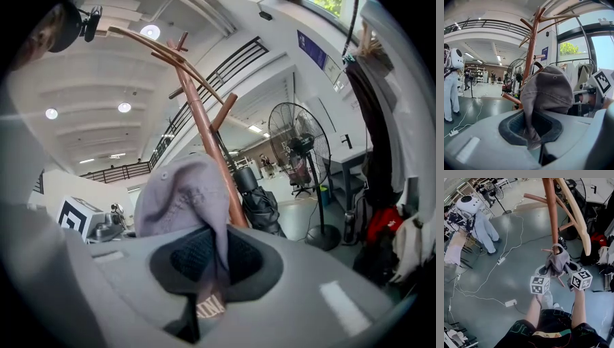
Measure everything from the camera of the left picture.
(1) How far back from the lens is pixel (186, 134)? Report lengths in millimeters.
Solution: About 2999 mm from the camera.
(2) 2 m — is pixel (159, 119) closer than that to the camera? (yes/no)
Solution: no
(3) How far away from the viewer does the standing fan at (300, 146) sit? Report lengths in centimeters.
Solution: 73 cm, roughly.
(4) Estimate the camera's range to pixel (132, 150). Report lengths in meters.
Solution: Roughly 6.36 m.
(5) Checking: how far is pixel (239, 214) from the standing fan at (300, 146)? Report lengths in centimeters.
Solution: ~90 cm
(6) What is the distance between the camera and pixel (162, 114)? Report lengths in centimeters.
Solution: I'd say 400 cm.
